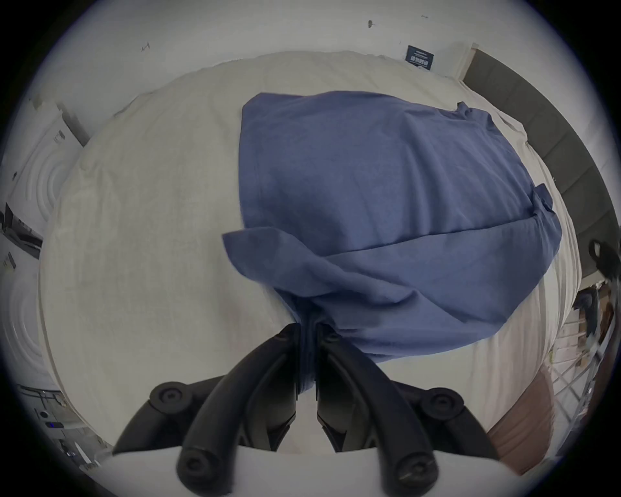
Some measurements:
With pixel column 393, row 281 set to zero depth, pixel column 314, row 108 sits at 75 millimetres.
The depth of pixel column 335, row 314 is 124 millimetres.
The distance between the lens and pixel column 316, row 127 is 194 millimetres.
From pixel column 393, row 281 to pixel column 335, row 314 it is 54 millimetres.
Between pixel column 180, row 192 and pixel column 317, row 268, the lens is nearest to pixel column 317, row 268.
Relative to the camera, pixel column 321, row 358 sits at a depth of 79 millimetres.
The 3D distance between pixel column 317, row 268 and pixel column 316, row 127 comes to 177 millimetres.
